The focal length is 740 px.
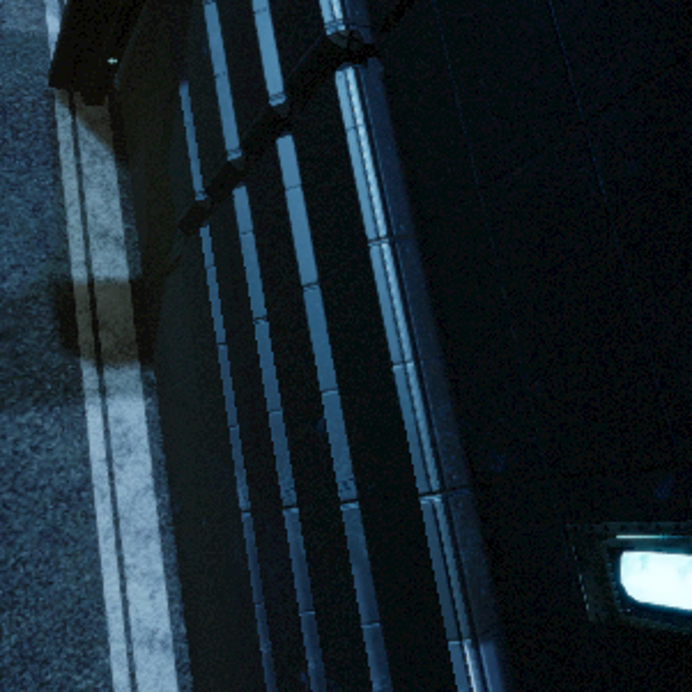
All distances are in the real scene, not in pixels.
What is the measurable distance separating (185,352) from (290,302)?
3.29 meters

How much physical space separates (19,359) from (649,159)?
25.9 feet

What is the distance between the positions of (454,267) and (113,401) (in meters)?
6.35

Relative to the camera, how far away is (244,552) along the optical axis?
660 centimetres

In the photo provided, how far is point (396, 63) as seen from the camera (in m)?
4.34

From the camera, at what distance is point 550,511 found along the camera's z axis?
361 cm

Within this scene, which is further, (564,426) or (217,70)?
(217,70)

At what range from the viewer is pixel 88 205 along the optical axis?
9.61 metres

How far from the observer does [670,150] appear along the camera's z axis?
283 centimetres

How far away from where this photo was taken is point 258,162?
5.70m

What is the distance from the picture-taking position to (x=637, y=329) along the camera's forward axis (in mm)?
3061

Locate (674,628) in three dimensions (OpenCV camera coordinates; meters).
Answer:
(1.25, 1.06, 2.89)

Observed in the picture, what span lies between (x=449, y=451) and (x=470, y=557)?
22.6 inches

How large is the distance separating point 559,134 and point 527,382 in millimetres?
1205

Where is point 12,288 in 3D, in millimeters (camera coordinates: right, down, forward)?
(-4055, -737, 8962)

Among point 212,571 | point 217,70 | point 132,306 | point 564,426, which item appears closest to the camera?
point 564,426

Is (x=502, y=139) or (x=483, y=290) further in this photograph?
(x=483, y=290)

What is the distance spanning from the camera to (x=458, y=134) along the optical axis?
12.8ft

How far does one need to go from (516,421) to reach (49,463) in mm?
6684

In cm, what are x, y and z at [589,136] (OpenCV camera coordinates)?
(107, -93, 316)

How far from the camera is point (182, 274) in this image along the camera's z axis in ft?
27.0

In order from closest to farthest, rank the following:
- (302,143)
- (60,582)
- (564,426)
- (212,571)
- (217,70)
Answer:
(564,426) → (302,143) → (217,70) → (212,571) → (60,582)

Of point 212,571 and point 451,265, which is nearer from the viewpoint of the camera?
point 451,265
